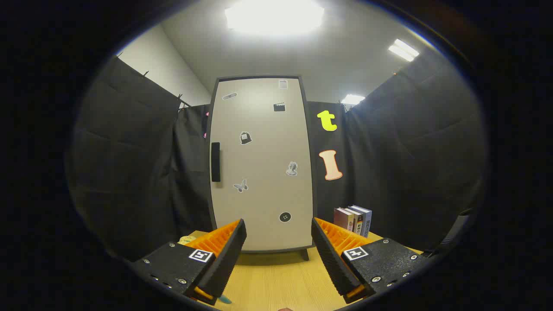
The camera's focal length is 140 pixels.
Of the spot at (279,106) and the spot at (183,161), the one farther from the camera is the spot at (183,161).
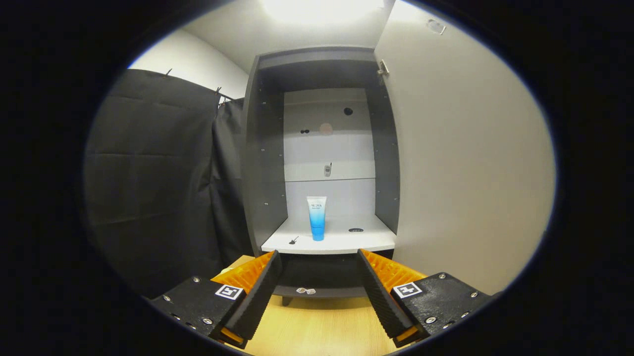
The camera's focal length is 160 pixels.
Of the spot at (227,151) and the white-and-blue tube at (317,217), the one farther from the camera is the spot at (227,151).
